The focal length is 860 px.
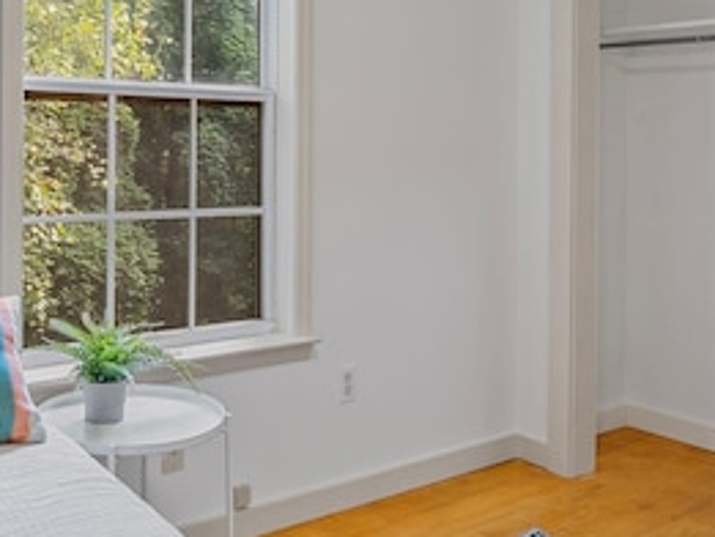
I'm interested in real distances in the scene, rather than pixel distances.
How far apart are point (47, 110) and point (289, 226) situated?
0.92 metres

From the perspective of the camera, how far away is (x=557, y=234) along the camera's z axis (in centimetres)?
359

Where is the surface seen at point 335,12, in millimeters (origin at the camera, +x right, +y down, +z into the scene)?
(-76, -887, 2936)

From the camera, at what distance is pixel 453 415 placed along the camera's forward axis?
3.58 metres

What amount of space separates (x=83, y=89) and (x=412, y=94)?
4.28 ft

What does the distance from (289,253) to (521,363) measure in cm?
130

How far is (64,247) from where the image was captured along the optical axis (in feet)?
8.02

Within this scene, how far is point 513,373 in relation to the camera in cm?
381

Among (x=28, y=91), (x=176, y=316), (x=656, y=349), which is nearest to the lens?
(x=28, y=91)

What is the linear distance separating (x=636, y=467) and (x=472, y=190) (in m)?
1.29

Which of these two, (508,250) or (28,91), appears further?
(508,250)

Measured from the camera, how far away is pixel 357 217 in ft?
10.2

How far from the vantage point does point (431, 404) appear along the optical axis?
3.48 metres

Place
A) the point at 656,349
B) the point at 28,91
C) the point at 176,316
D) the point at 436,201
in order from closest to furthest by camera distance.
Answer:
the point at 28,91, the point at 176,316, the point at 436,201, the point at 656,349

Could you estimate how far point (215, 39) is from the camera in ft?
9.02

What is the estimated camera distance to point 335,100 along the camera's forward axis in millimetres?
2976

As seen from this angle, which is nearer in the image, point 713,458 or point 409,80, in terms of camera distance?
point 409,80

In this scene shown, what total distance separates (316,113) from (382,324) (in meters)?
0.83

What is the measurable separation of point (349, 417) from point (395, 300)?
46cm

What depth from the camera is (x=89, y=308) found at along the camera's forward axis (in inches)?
99.8

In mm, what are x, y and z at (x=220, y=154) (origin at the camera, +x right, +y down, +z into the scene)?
(-457, -378, 2819)

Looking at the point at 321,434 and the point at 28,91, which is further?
the point at 321,434

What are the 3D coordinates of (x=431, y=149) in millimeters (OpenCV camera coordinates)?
(270, -459, 3339)
